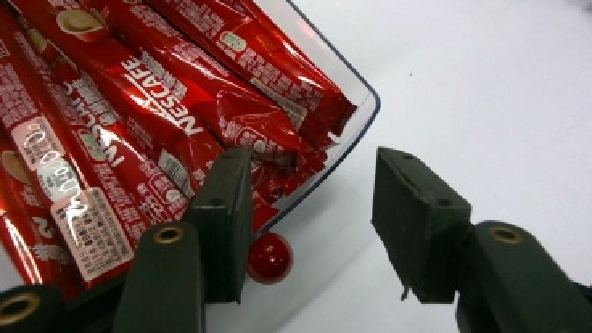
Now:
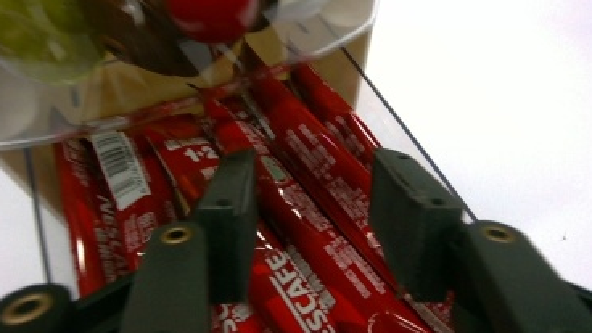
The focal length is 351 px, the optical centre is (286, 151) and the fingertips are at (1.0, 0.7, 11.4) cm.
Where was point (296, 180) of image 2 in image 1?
[146, 3]
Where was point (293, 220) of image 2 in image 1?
[143, 30]
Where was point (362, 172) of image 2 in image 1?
out of view
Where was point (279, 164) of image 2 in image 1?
out of view
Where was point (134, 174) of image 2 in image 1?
out of view
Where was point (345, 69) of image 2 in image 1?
out of view
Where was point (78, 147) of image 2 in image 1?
out of view
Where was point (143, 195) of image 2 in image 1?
out of view
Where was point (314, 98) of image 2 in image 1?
out of view
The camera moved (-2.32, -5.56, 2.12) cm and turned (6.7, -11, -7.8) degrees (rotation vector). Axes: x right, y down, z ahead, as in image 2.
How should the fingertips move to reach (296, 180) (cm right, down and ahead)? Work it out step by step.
In image 1: (146, 3)
Lens distortion: small
With the camera's turn undone = (146, 3) rotated by (-6.7, 11, 7.8) degrees = (240, 44)
Parallax in y = 44 − 180 = -136 px
Pixels from centre = 44 − 151 = -107 px
Depth = (focal length × move down − pixels from centre × move ahead) ÷ parallax = (351 × (-5.56) − (-107) × 2.12) ÷ (-136) = (-1951.56 − (-226.84)) ÷ (-136) = -1724.72 ÷ (-136) = 12.7 cm
Right of the camera = (x − centre x) × depth ÷ focal length = (296 − 286) × 12.7 ÷ 351 = 0.4 cm
Down from the camera = (y − centre y) × depth ÷ focal length = (180 − 151) × 12.7 ÷ 351 = 1.0 cm
From the fingertips = (right, down, depth) − fingertips = (0.4, 1.0, 12.7) − (1.0, 0.7, 11.4) = (-0.6, 0.3, 1.3) cm
Would the fingertips close on that exact spot? maybe
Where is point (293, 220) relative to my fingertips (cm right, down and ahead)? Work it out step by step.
In image 1: (143, 30)
Lens distortion: small
With the camera's turn undone = (143, 30) rotated by (-6.7, 11, 7.8) degrees = (233, 67)
Parallax in y = 67 − 220 = -153 px
Pixels from centre = 67 − 151 = -84 px
Depth = (focal length × move down − pixels from centre × move ahead) ÷ parallax = (351 × (-5.56) − (-84) × 2.12) ÷ (-153) = (-1951.56 − (-178.08)) ÷ (-153) = -1773.48 ÷ (-153) = 11.6 cm
Right of the camera = (x − centre x) × depth ÷ focal length = (293 − 286) × 11.6 ÷ 351 = 0.2 cm
Down from the camera = (y − centre y) × depth ÷ focal length = (220 − 151) × 11.6 ÷ 351 = 2.3 cm
From the fingertips = (right, down, depth) − fingertips = (0.2, 2.3, 11.6) − (1.0, 0.7, 11.4) = (-0.8, 1.6, 0.2) cm
Would the fingertips close on that exact spot? maybe
